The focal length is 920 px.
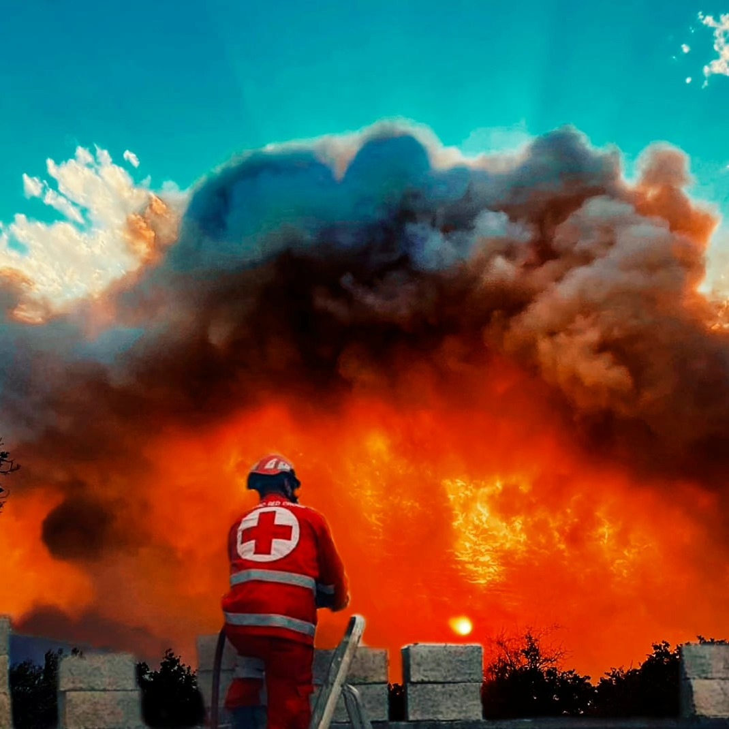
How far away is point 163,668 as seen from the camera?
124ft

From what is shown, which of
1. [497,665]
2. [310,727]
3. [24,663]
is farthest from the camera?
[497,665]

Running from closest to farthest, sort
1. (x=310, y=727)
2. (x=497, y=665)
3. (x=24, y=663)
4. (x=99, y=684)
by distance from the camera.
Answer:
(x=310, y=727) → (x=99, y=684) → (x=24, y=663) → (x=497, y=665)

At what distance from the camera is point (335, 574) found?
7574mm

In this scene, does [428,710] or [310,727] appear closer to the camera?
[310,727]

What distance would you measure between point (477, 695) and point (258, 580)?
103 inches

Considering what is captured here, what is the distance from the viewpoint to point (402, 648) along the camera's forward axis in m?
8.54

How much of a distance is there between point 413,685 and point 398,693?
26.6 metres

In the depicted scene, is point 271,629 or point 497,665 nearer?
point 271,629

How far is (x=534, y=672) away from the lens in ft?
166

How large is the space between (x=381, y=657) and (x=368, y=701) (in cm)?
39

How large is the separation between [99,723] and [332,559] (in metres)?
2.56

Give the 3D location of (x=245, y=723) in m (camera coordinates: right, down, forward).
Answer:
(-0.98, 2.97, 7.60)

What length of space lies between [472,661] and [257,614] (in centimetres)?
238

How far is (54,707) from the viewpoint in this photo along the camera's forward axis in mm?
29797

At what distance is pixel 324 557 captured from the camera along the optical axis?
755 cm

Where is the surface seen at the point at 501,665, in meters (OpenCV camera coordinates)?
(7.76, 17.12, 52.12)

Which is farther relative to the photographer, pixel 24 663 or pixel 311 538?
pixel 24 663

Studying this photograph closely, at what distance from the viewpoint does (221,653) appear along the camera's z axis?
7594 millimetres

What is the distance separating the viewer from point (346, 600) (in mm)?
7703

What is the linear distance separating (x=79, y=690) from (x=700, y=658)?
590cm

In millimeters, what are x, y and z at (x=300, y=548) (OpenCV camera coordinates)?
(-521, 1490, 7422)

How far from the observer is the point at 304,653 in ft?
23.8
